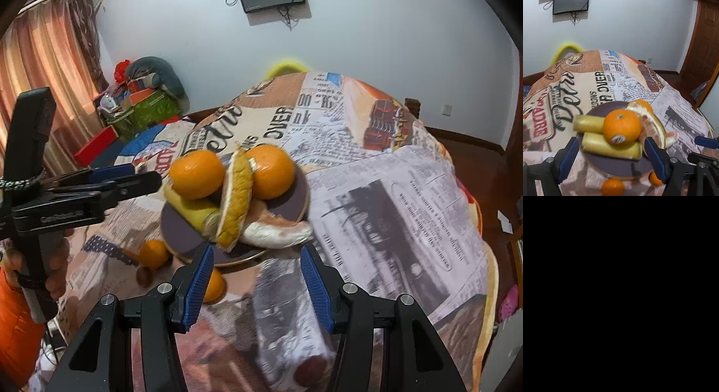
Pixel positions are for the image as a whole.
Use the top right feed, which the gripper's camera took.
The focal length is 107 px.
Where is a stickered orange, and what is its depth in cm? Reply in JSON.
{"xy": [622, 127], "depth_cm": 14.9}
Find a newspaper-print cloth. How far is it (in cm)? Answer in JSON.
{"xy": [594, 85], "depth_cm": 37.6}
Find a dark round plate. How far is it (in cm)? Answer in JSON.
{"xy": [617, 165], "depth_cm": 17.7}
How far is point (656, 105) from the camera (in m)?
0.312
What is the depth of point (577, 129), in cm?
18.7
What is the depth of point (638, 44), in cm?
132.5
